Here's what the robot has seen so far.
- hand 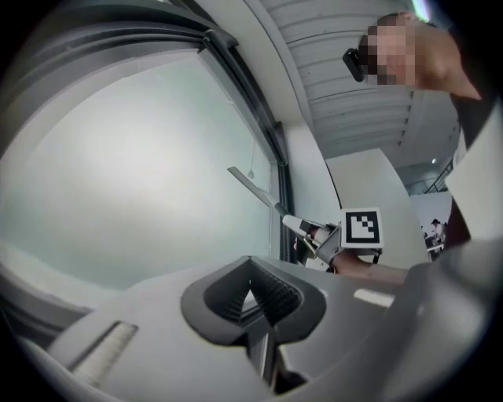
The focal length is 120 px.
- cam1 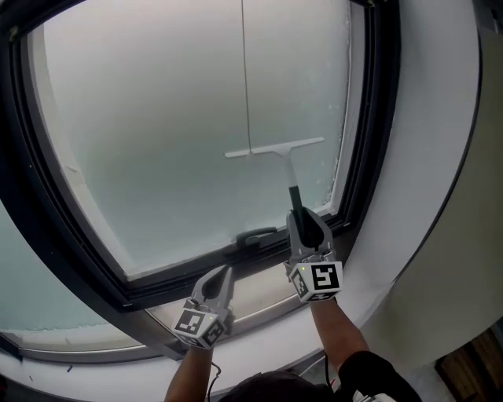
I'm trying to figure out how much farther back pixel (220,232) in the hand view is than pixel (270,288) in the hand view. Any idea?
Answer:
21.4cm.
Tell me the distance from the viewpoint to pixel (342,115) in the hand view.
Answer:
113.6cm.
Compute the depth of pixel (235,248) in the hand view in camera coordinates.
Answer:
31.4cm.
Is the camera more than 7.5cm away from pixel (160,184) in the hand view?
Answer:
Yes.
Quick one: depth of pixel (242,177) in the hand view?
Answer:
30.9cm.
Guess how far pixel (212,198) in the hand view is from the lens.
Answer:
27.4cm.
